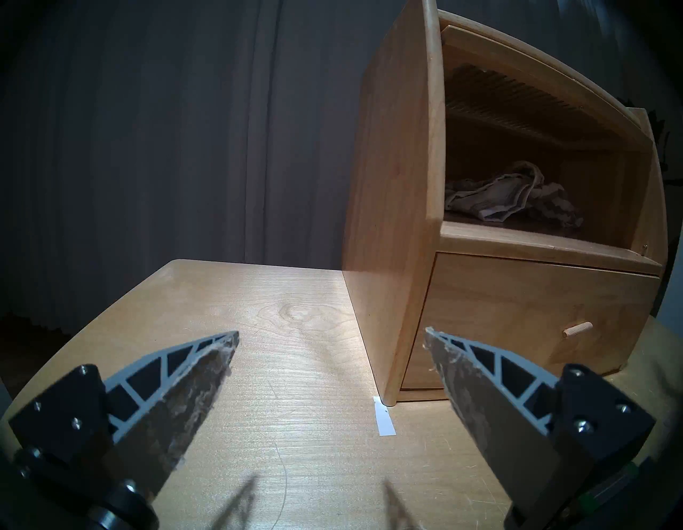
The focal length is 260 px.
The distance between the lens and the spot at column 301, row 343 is 31.8 centimeters.
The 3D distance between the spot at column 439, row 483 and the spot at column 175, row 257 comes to 113.6 centimeters.
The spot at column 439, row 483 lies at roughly 17.1 centimeters from the camera.
